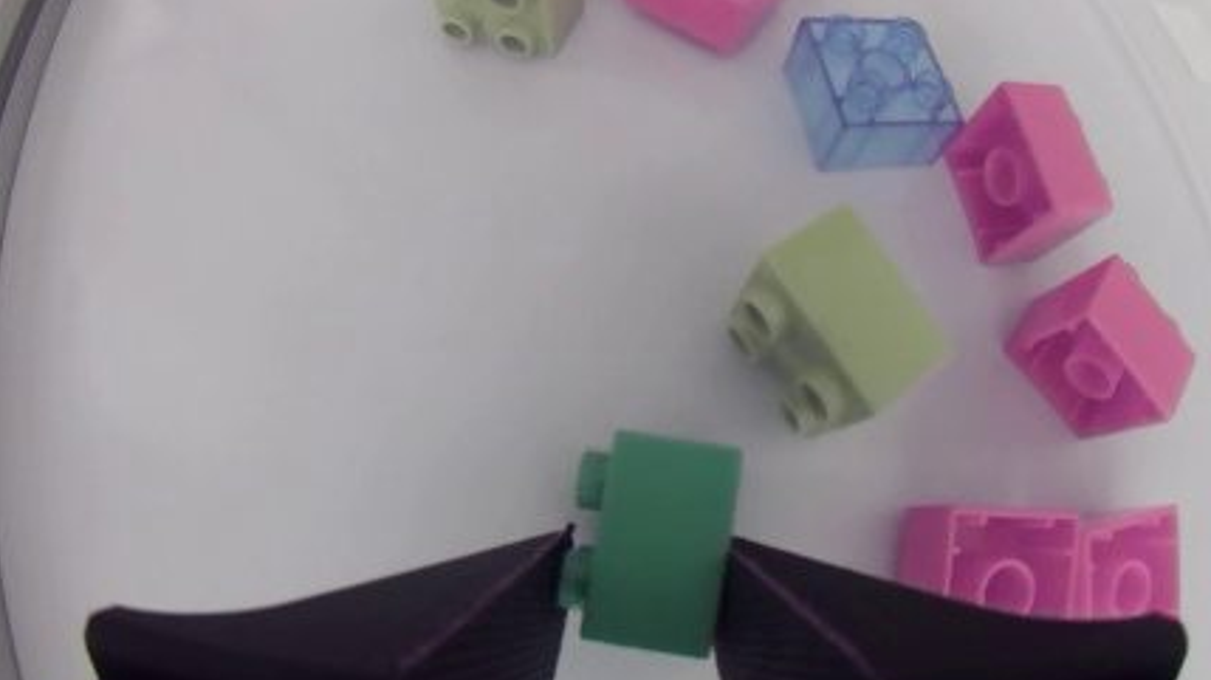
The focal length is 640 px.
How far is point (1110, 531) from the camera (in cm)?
10.1
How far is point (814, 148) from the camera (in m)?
0.14
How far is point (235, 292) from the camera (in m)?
0.13
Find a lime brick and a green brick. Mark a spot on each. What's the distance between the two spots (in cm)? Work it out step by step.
Lime brick: at (842, 323), depth ≈ 9.8 cm
Green brick: at (667, 500), depth ≈ 9.5 cm
Offset in the image plane ≈ 3.9 cm
Depth offset = 9.8 - 9.5 = 0.3 cm
Distance = sqrt(offset in the image plane^2 + depth offset^2) = sqrt(3.9^2 + 0.3^2) = 3.9 cm
